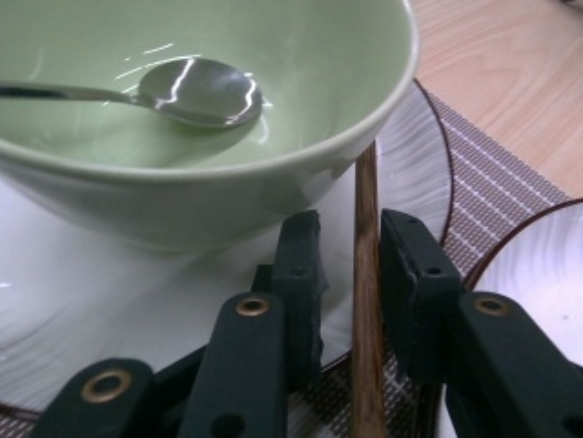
the spot at (501,44) vs the spot at (255,28) farther = spot at (501,44)
camera range to the spot at (456,249) (inches) = 6
camera depth of the spot at (489,285) (inches) = 4
the spot at (210,196) camera range (inches) = 3
estimated depth of the spot at (325,340) (inches) = 5
distance camera to the spot at (30,378) (inches) = 5
